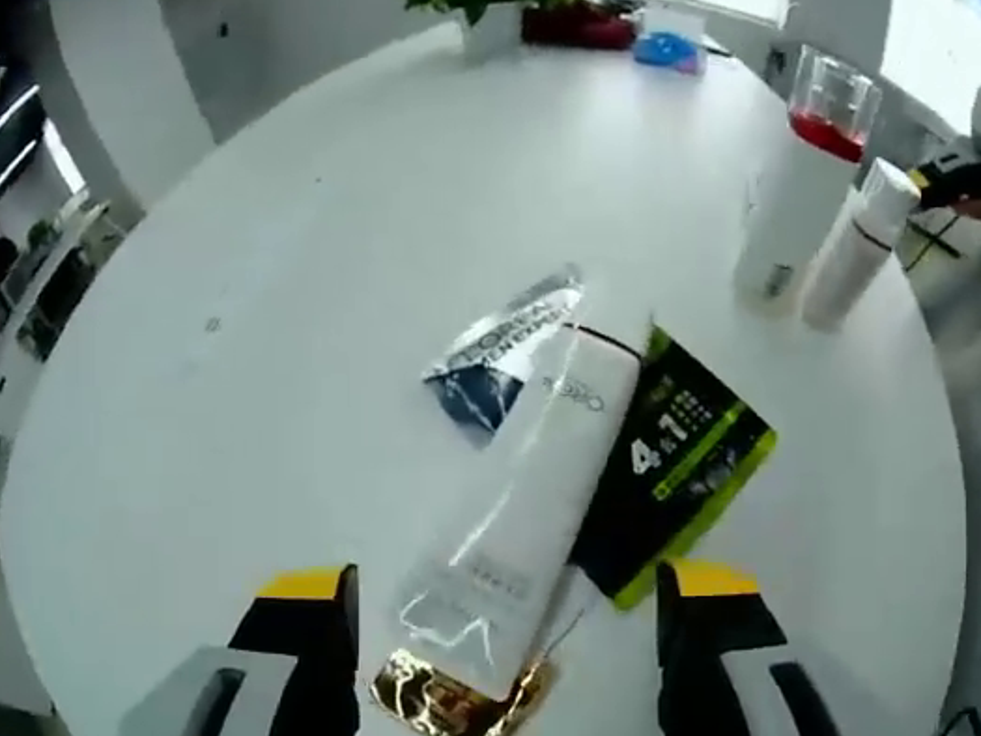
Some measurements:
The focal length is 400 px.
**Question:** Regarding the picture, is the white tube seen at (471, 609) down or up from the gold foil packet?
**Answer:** Up

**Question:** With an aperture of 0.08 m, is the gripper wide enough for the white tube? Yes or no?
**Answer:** Yes

